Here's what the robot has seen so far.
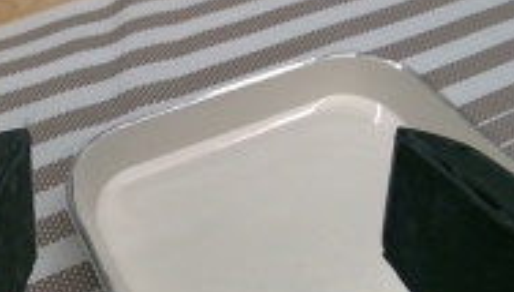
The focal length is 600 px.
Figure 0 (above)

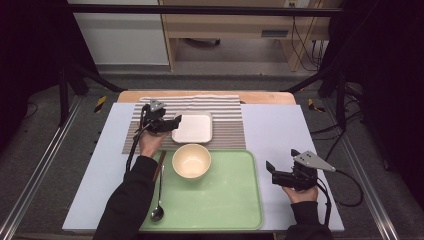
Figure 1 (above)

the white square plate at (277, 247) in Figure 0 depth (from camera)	21.2cm.
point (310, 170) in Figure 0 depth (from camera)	23.7cm.
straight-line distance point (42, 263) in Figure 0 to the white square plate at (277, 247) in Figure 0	8.1cm.
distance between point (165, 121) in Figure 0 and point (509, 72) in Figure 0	16.7cm.
